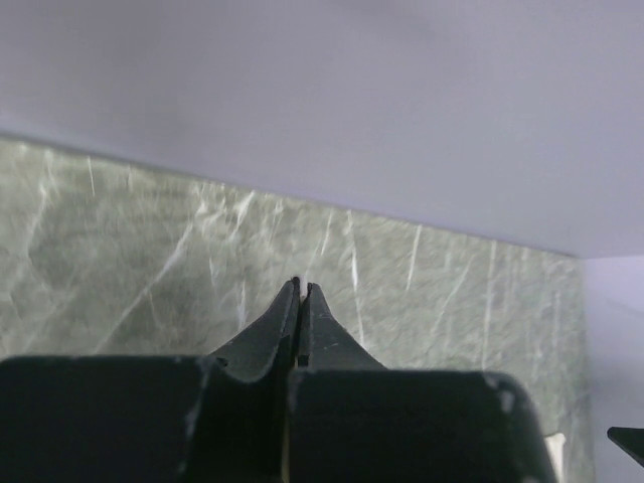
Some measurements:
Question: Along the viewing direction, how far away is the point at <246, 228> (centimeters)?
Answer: 24.1 centimeters

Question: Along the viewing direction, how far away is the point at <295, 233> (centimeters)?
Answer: 26.6 centimeters

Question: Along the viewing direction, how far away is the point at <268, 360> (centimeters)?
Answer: 7.6 centimeters

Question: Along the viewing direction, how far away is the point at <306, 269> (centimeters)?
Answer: 27.0 centimeters

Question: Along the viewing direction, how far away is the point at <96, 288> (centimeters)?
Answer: 18.5 centimeters

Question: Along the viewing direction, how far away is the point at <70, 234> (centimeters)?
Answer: 18.0 centimeters

